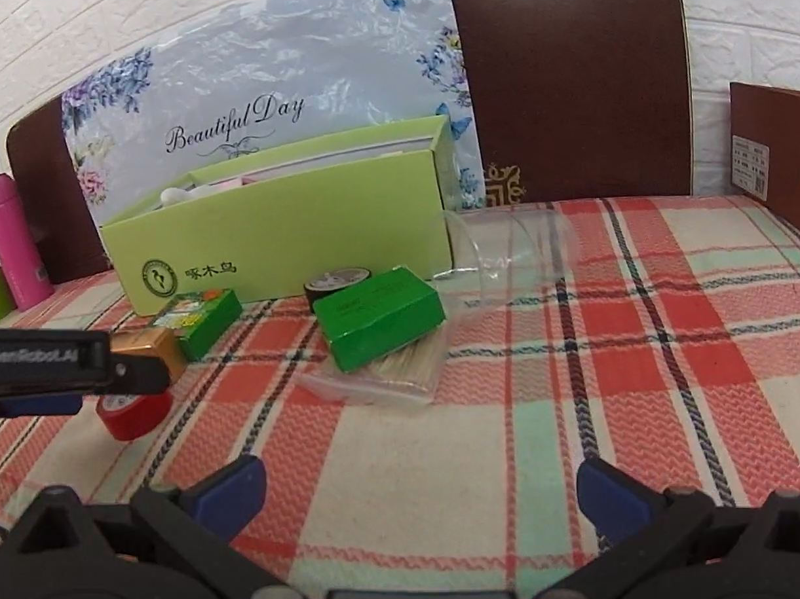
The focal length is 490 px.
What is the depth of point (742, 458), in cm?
16.2
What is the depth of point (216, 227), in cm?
31.8
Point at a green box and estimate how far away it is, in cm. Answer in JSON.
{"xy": [369, 320], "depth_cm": 24.4}
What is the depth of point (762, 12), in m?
0.31
